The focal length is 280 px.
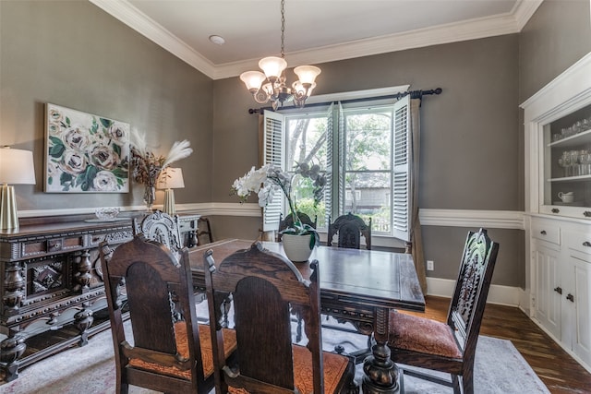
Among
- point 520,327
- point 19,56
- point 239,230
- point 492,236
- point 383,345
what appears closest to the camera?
point 383,345

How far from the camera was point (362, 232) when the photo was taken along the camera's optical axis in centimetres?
249

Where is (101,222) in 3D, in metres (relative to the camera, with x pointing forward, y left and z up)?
(2.40, 1.66, -0.22)

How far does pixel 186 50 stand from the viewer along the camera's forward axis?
3816 millimetres

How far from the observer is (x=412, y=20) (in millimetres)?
3184

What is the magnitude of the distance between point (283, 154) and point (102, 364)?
3.07 metres

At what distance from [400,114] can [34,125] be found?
3638 millimetres

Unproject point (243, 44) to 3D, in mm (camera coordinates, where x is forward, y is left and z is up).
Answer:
(3719, 691, 2018)

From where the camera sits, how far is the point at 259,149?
13.5 feet

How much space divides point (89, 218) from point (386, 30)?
384cm

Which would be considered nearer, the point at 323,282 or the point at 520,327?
the point at 323,282

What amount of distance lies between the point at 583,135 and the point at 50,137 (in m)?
4.28

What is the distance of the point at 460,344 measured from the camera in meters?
1.48

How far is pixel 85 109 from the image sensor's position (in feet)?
8.78

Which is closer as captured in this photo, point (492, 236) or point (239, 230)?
point (492, 236)

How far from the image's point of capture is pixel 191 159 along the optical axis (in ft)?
13.3

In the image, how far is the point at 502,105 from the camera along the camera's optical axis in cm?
314

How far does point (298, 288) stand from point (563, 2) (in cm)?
319

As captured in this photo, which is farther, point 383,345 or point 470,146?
point 470,146

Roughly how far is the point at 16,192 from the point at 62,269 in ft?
2.36

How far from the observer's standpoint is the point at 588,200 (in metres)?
2.17

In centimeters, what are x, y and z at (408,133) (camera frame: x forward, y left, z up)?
(332, -134, 75)

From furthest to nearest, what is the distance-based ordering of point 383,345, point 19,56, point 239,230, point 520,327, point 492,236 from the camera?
point 239,230, point 492,236, point 520,327, point 19,56, point 383,345
